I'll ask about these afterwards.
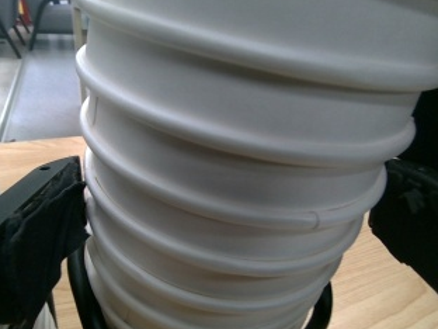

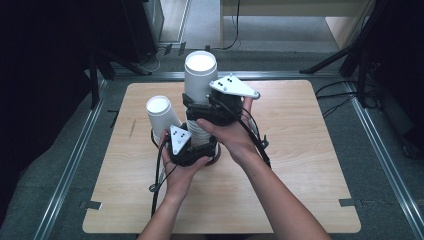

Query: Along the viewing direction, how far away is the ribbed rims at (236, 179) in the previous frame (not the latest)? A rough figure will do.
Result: 5 cm
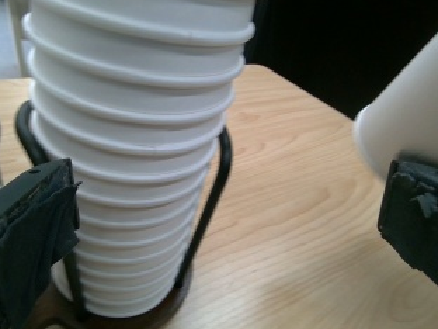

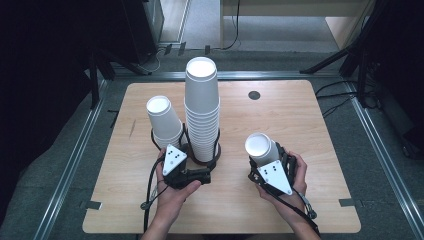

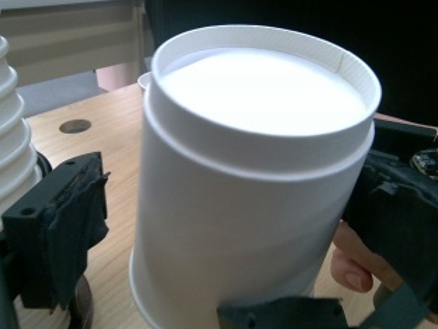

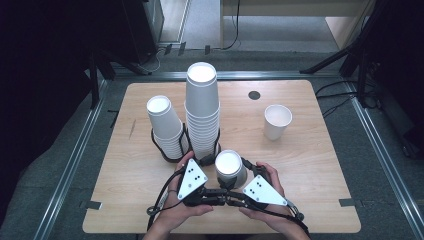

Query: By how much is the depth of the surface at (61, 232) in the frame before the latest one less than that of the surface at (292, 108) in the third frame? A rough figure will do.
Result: 46 cm
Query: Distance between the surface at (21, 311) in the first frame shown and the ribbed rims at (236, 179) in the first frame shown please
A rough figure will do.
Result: 5 cm
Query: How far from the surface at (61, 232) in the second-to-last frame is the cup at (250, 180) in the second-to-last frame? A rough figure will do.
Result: 5 cm
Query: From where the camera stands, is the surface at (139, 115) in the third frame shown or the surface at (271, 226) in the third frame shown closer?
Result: The surface at (139, 115) in the third frame shown
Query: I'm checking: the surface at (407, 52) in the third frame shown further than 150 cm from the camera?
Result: No
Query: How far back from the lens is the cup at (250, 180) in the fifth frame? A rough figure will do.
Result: 7 cm
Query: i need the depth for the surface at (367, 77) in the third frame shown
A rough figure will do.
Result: 122 cm
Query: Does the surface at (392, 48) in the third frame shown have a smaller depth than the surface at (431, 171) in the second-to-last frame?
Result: No
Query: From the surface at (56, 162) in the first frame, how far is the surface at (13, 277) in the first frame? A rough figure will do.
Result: 4 cm
